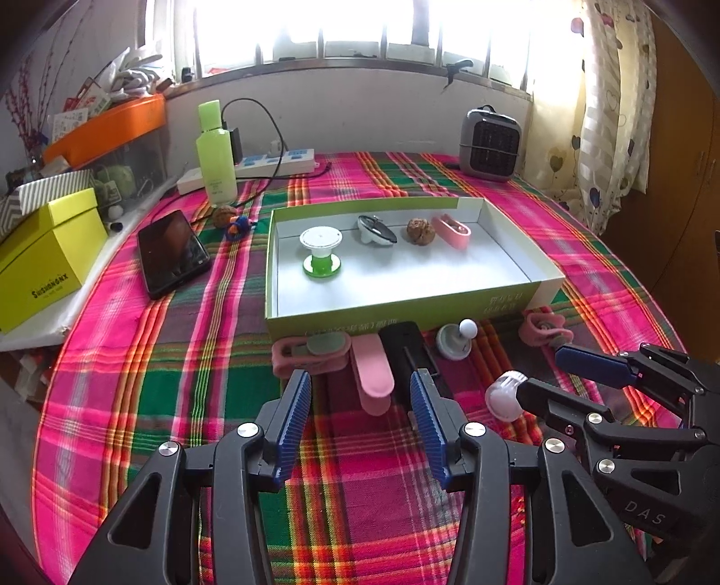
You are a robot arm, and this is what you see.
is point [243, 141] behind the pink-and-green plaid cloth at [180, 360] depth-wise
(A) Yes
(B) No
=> (A) Yes
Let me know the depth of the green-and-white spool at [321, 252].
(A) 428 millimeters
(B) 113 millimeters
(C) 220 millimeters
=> (C) 220 millimeters
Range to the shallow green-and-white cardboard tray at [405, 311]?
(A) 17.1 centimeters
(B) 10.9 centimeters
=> (A) 17.1 centimeters
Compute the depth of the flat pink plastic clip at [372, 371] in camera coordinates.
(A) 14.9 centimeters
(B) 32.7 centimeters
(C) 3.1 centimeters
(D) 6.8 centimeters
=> (A) 14.9 centimeters
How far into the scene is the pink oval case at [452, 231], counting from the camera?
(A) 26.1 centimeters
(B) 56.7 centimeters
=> (A) 26.1 centimeters
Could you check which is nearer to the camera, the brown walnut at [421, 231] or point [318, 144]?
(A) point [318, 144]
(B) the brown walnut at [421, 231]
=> (B) the brown walnut at [421, 231]
